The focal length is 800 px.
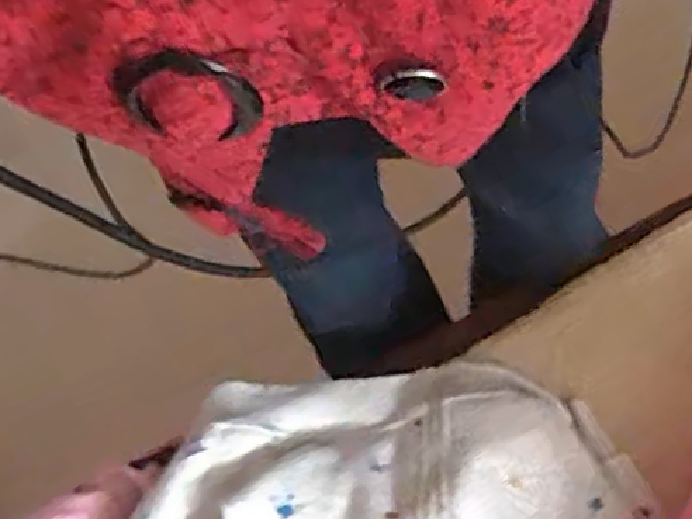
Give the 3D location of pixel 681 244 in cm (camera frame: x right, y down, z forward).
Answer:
(31.0, -1.2, 70.1)

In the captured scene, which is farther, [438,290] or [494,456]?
[438,290]

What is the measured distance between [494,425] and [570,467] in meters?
0.069

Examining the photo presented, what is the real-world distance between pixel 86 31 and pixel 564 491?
0.446 metres

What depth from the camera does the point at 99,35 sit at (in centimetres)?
27.5

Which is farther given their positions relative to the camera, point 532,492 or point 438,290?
point 438,290

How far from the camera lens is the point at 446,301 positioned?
0.982m

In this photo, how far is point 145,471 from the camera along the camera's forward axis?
0.702 metres

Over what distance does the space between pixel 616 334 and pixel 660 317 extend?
0.041 meters

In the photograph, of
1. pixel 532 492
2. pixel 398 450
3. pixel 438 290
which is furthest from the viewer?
pixel 438 290

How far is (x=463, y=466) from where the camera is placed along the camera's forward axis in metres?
0.601

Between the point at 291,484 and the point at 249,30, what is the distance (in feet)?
1.374

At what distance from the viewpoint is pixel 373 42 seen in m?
0.277

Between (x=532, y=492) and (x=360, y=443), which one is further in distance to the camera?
(x=360, y=443)

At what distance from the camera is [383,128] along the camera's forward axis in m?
0.313

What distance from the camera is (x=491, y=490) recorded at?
0.585 m

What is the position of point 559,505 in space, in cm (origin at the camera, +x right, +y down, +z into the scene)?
(15.2, 17.4, 56.5)

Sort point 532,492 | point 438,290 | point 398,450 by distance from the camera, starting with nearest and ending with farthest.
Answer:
1. point 532,492
2. point 398,450
3. point 438,290

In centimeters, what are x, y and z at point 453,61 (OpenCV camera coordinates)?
(3.8, -7.0, 27.7)

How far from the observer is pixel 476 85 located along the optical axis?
0.949 ft

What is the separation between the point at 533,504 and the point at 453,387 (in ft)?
0.414

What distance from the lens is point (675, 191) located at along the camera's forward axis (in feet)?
2.247

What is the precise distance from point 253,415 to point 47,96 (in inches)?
15.59
